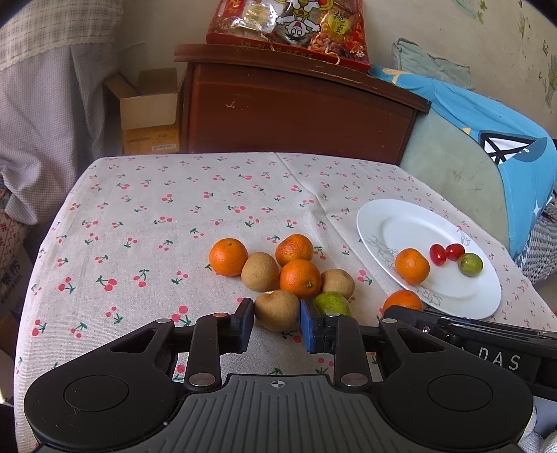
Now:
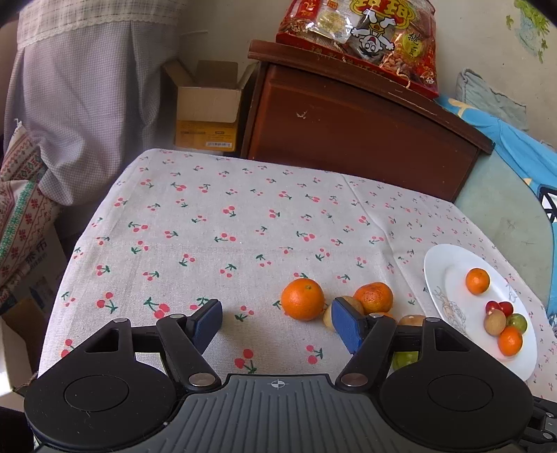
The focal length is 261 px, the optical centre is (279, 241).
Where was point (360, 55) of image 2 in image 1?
[288, 42]
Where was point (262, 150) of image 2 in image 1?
[199, 144]
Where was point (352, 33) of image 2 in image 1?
[278, 22]
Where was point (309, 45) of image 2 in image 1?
[238, 40]
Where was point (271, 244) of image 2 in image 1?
[203, 219]
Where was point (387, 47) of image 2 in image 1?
[313, 30]
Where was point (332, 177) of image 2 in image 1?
[265, 156]
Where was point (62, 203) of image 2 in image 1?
[28, 223]
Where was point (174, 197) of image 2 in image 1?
[120, 194]
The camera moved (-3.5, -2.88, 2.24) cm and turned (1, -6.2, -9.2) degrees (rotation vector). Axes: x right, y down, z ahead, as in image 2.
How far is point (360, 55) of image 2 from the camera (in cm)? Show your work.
In image 1: (288, 42)
Lens distortion: too large to triangulate
Estimated depth ≈ 43.8 cm
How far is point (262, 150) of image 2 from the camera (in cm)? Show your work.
In image 1: (199, 144)
Lens distortion: too large to triangulate
Estimated depth ≈ 37.7 cm
